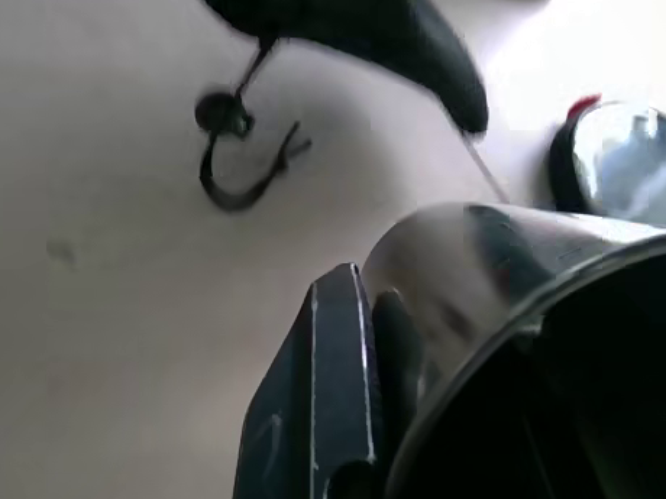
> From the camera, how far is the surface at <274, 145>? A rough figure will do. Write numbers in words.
Twenty-four centimetres
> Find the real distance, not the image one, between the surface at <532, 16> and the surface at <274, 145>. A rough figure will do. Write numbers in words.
Twenty-eight centimetres
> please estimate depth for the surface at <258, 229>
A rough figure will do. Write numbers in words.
Twenty-one centimetres
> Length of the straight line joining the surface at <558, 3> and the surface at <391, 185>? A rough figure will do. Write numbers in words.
Twenty-nine centimetres
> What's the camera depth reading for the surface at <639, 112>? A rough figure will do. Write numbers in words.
Thirty-nine centimetres
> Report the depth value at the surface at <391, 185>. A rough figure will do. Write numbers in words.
Twenty-five centimetres
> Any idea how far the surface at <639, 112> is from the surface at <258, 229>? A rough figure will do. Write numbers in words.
Thirty centimetres
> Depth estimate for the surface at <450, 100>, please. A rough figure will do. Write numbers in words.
Twenty-five centimetres
